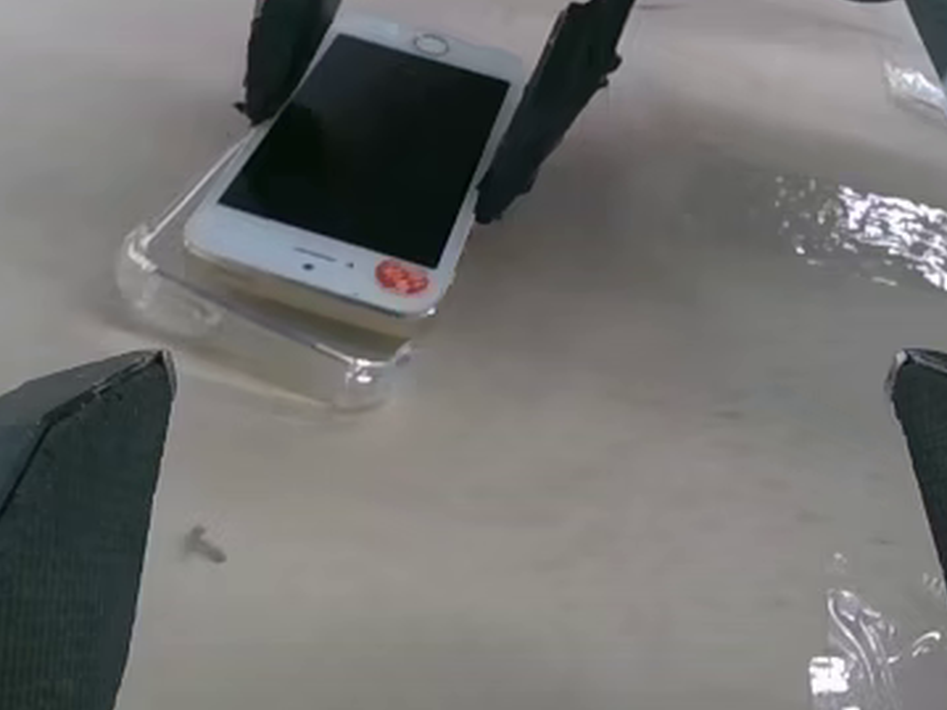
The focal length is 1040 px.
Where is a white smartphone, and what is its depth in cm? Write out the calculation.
Position in the image: (341, 207)
Opposite edges: (261, 127), (474, 206)
Span in pixels = √((474 - 261)² + (206 - 127)²) = 227 px
Actual span ≈ 5.4 cm
Distance from the camera = focal length · actual span / span in pixels = 1040 · 5.4 / 227 = 24.7 cm
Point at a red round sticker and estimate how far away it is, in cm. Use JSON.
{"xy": [404, 281], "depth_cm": 21.6}
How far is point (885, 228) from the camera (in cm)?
28.5
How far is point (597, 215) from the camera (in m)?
0.266
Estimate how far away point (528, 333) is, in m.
0.228
